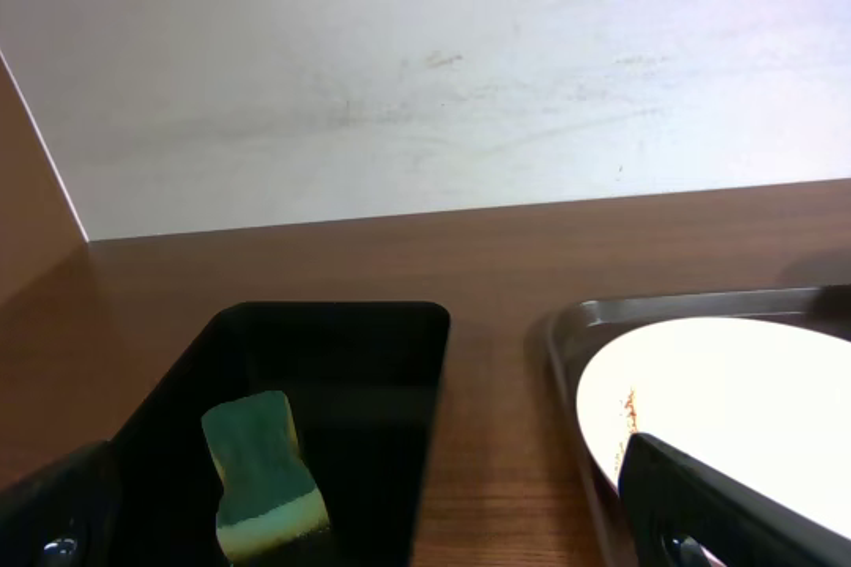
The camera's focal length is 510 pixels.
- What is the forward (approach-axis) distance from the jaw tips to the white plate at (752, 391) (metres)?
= 0.177
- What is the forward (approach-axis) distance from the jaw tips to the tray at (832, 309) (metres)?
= 0.243
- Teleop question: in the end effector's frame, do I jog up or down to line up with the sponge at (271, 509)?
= down
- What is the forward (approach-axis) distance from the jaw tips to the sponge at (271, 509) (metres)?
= 0.109
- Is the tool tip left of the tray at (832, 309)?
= yes
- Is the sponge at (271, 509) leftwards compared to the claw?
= yes
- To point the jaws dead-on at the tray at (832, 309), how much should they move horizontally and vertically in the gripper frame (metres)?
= 0.324 to the right / 0.101 down
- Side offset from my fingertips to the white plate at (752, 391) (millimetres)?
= 229 to the right
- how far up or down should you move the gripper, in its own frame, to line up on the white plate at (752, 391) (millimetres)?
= 121 down
